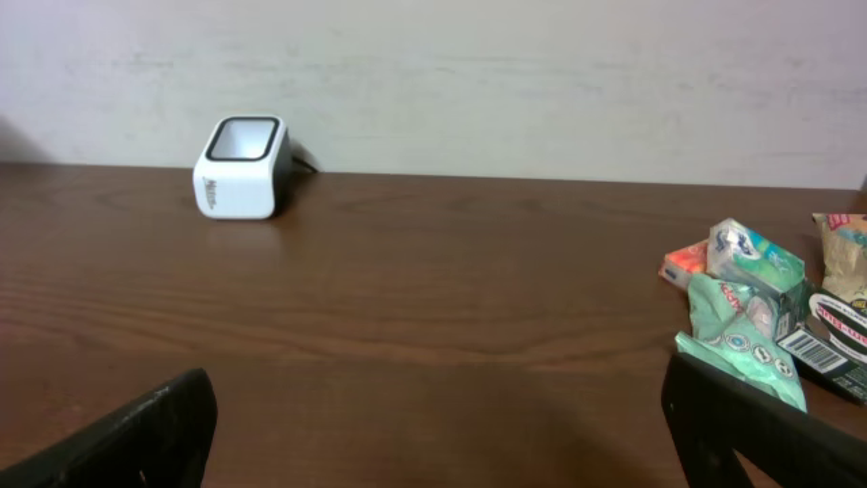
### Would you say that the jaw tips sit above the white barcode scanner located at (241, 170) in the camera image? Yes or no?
No.

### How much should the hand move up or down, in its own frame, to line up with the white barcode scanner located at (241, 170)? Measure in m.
Down 0.053 m.

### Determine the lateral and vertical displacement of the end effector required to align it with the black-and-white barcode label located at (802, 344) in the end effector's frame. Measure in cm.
Right 23.8 cm; down 10.4 cm.

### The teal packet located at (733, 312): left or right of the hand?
Right.

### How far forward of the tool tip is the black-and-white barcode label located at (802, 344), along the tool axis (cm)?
Approx. 15.6 cm.

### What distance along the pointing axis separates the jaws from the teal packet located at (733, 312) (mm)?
Approx. 194 mm.

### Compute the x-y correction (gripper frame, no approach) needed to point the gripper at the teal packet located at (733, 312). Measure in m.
Right 0.217 m; down 0.105 m.

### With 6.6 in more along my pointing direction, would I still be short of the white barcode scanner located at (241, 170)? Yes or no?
Yes.

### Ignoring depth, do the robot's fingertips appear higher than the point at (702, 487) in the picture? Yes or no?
Yes.

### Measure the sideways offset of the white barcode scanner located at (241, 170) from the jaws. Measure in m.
Left 0.203 m.

